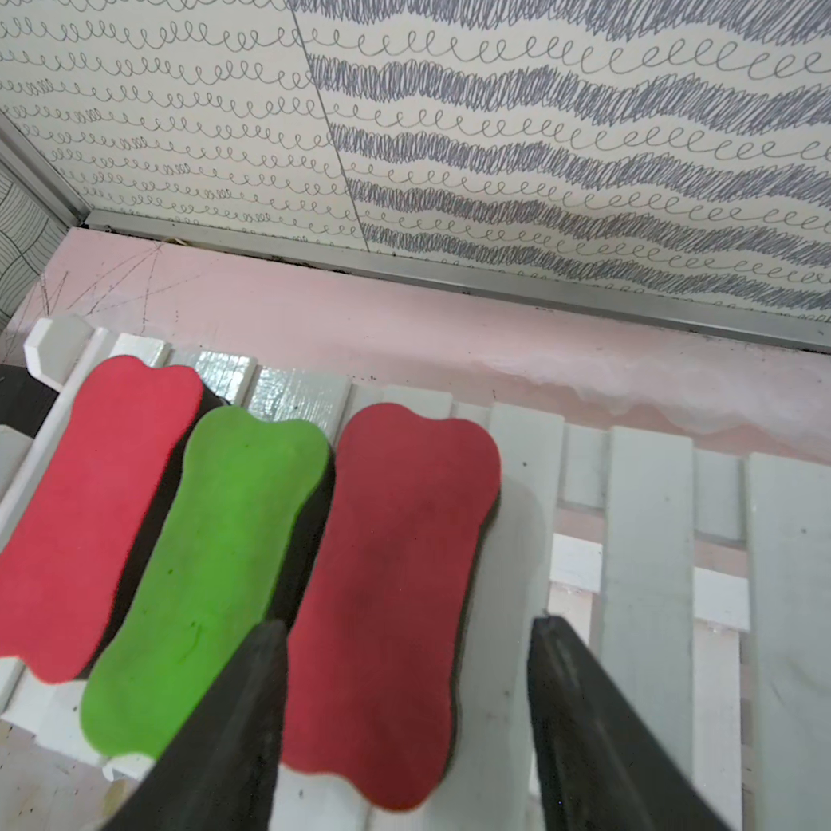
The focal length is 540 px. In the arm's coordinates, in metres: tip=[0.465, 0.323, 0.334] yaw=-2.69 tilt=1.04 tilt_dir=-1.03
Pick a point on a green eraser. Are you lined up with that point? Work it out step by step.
Green eraser: at (215, 577)
Where the gripper would land if it went straight down: (413, 653)
Gap right in the picture ~ -0.043 m
Gap up in the picture ~ 0.013 m
Picture right, in the arm's axes = (cos(yaw), sin(yaw)) = (cos(-2.69), sin(-2.69)) = (-0.900, -0.436)
Picture up, in the arm's axes = (-sin(yaw), cos(yaw)) = (0.436, -0.900)
Move = gap right * picture right + gap up * picture up = -0.043 * (-0.900, -0.436) + 0.013 * (0.436, -0.900) = (0.044, 0.007) m
New position = tip + move = (0.465, 0.323) + (0.044, 0.007) = (0.509, 0.330) m
Length of the move = sqrt(0.044**2 + 0.007**2) = 0.045 m
Lined up (within 0.02 m)? 0.045 >= 0.02, so no
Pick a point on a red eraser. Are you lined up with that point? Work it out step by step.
Red eraser: at (84, 521)
Where the gripper would land if it went straight down: (413, 653)
Gap right in the picture ~ -0.079 m
Gap up in the picture ~ 0.025 m
Picture right, in the arm's axes = (cos(yaw), sin(yaw)) = (cos(-2.69), sin(-2.69)) = (-0.900, -0.436)
Picture up, in the arm's axes = (-sin(yaw), cos(yaw)) = (0.436, -0.900)
Move = gap right * picture right + gap up * picture up = -0.079 * (-0.900, -0.436) + 0.025 * (0.436, -0.900) = (0.082, 0.012) m
New position = tip + move = (0.465, 0.323) + (0.082, 0.012) = (0.547, 0.335) m
Length of the move = sqrt(0.082**2 + 0.012**2) = 0.083 m
Lined up (within 0.02 m)? 0.083 >= 0.02, so no
